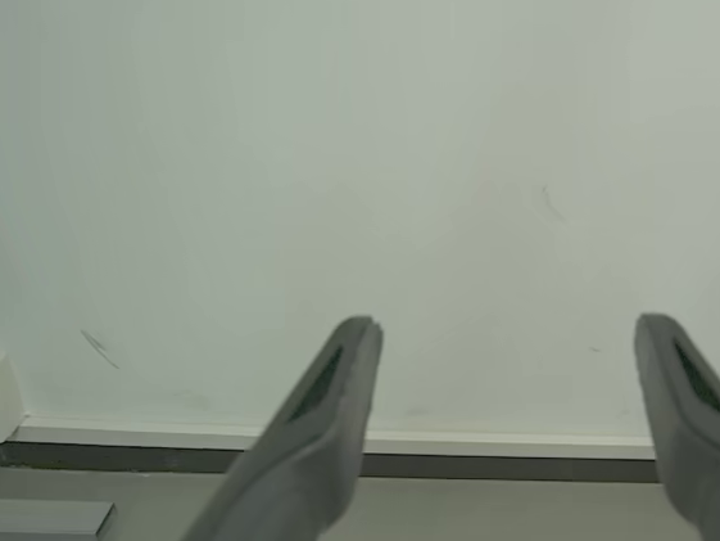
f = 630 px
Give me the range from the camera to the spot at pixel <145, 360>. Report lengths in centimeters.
Around 74.4 centimeters.

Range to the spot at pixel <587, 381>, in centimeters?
Around 68.5 centimeters.

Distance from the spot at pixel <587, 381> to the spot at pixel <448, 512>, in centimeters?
Around 22.4 centimeters.

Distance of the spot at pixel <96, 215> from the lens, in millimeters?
Around 671 millimeters.

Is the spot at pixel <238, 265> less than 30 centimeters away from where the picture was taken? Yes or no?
No.

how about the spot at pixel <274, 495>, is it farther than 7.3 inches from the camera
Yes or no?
No.

